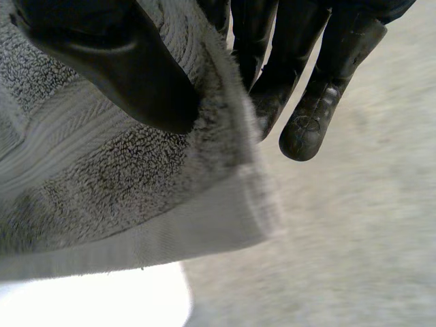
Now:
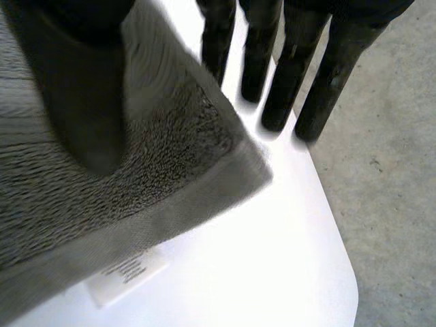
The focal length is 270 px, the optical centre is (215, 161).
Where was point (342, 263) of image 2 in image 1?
[178, 289]
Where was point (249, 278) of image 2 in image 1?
[88, 302]
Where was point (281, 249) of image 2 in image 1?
[120, 281]
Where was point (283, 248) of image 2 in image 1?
[121, 280]
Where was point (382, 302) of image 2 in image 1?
[207, 314]
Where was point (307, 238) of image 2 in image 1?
[146, 272]
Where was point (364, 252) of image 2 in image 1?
[195, 279]
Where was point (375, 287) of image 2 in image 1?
[202, 304]
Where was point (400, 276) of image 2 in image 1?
[216, 294]
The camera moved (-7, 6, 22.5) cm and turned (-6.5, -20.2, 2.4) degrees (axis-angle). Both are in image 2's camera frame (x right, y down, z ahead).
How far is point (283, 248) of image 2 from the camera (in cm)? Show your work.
In image 1: (121, 280)
Lens distortion: small
With the camera's turn undone = (121, 280) rotated by (6.5, 20.2, -2.4) degrees = (225, 241)
Disparity in x = 225 - 283 = -58 px
Pixels from centre = 225 - 215 = 10 px
Depth = (focal length * move right - pixels from centre * move ahead) / disparity = (270 * (-7) - 10 * 22.5) / (-58) = (-1890 - 225) / (-58) = -2115 / (-58) = 36.5 cm
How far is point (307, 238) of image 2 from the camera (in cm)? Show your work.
In image 1: (146, 272)
Lens distortion: small
With the camera's turn undone = (146, 272) rotated by (6.5, 20.2, -2.4) degrees = (247, 236)
Disparity in x = 247 - 307 = -60 px
Pixels from centre = 247 - 215 = 32 px
Depth = (focal length * move right - pixels from centre * move ahead) / disparity = (270 * (-7) - 32 * 22.5) / (-60) = (-1890 - 720) / (-60) = -2610 / (-60) = 43.5 cm
